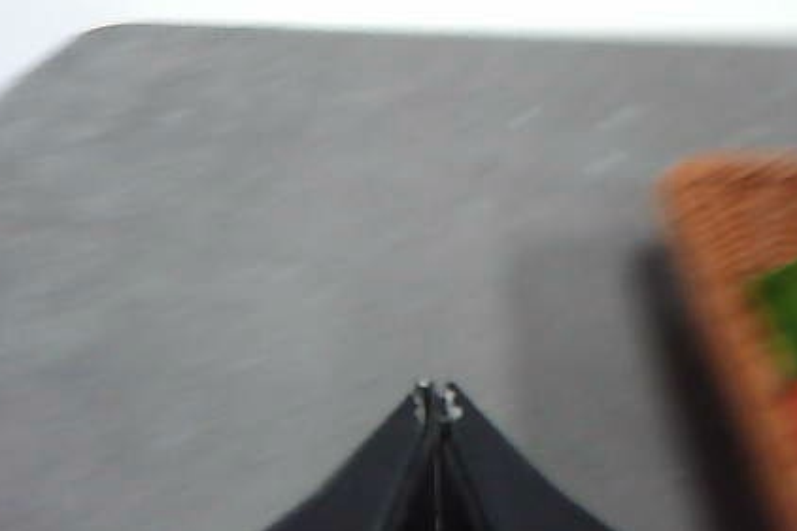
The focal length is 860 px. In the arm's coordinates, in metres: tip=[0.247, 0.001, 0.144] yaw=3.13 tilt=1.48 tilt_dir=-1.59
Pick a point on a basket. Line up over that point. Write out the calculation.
Basket: at (726, 276)
Spot straight below the gripper: below the picture
Gap right in the picture ≈ 0.103 m
Gap up in the picture ≈ 0.165 m
Picture right, in the arm's axes = (cos(yaw), sin(yaw)) = (cos(3.13), sin(3.13)) = (-1.000, 0.012)
Picture up, in the arm's axes = (-sin(yaw), cos(yaw)) = (-0.012, -1.000)
Move = gap right × picture right + gap up × picture up = 0.103 × (-1.000, 0.012) + 0.165 × (-0.012, -1.000) = (-0.105, -0.164) m
Goal = tip + move = (0.247, 0.001) + (-0.105, -0.164) = (0.142, -0.163) m
Distance to move = √((-0.105)² + (-0.164)²) = 0.195 m
Already lined up (within 0.02 m)? 0.195 ≥ 0.02, so no
